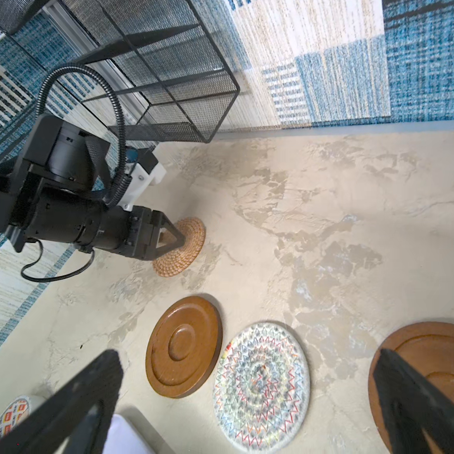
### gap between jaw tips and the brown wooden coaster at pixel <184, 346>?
Around 10.5 in, I'd say.

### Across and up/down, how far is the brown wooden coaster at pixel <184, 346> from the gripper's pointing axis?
Move 3.3 in left and 7.6 in down.

